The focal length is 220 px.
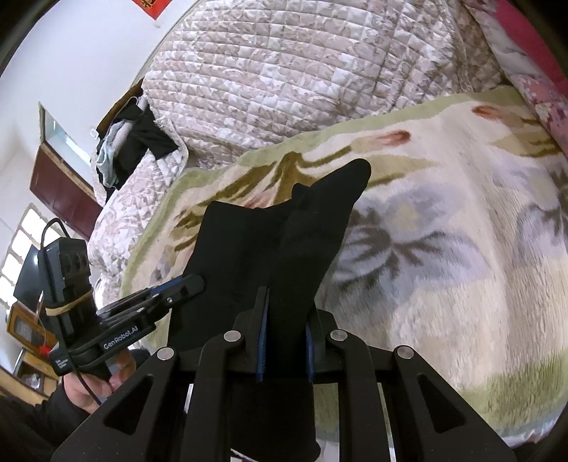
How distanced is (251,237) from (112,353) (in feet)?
0.512

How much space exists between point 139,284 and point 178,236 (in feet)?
0.526

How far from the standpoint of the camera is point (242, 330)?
0.085 meters

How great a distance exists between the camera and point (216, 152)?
58.3 centimetres

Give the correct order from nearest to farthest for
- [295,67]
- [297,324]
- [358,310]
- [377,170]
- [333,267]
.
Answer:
1. [297,324]
2. [358,310]
3. [333,267]
4. [377,170]
5. [295,67]

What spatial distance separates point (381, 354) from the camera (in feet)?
0.234

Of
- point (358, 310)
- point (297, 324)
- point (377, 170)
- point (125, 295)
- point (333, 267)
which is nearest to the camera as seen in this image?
point (297, 324)

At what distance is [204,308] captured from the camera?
175 millimetres

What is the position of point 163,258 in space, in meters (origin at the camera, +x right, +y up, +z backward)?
(-0.254, -0.044, -0.414)

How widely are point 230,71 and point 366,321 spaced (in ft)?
1.858

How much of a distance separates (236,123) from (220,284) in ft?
1.526

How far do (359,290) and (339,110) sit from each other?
37.3cm

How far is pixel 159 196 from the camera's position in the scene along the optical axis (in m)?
0.541

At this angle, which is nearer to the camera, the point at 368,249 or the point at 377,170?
the point at 368,249

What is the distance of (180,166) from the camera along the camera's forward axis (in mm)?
600

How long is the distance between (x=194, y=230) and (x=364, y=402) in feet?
1.455

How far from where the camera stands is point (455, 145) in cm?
20.1

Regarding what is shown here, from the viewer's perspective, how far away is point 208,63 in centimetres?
40.0

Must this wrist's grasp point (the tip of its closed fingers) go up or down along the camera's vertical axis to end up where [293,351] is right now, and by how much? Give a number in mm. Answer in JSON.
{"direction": "down", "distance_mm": 18}

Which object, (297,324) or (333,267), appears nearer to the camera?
(297,324)

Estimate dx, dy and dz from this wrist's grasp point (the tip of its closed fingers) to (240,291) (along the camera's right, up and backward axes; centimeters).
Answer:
(-3.6, -0.7, -4.6)

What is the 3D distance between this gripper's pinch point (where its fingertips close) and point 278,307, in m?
0.018

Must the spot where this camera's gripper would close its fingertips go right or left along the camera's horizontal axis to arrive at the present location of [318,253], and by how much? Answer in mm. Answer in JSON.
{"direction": "right", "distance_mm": 19}

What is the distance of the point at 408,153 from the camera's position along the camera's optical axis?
239mm

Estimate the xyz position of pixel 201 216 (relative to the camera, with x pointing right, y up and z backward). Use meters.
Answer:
(-0.172, 0.047, -0.442)

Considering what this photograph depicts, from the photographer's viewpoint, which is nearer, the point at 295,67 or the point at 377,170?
the point at 377,170

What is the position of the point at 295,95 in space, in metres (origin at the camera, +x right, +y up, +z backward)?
(0.028, 0.305, -0.395)
